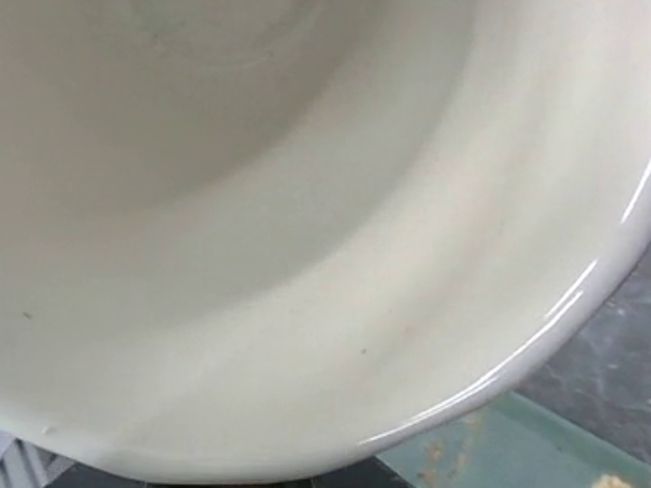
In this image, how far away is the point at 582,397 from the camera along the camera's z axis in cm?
41.7

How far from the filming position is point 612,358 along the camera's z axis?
42.1 cm

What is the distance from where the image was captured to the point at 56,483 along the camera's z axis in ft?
0.278

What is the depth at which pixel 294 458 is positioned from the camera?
82 mm

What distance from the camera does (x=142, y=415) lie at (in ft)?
0.274

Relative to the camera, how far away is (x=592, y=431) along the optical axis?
1.318 ft

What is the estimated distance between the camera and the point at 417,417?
0.081 metres
